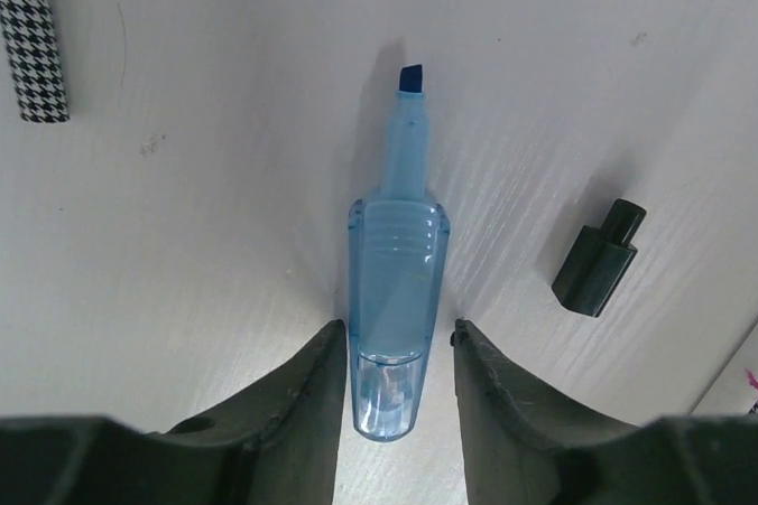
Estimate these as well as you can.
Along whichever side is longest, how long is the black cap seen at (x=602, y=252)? about 33 mm
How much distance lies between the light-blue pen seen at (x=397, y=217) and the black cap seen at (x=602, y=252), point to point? about 57 mm
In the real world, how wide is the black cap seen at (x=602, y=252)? about 15 mm
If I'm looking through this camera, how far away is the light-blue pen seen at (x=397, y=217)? about 122 mm
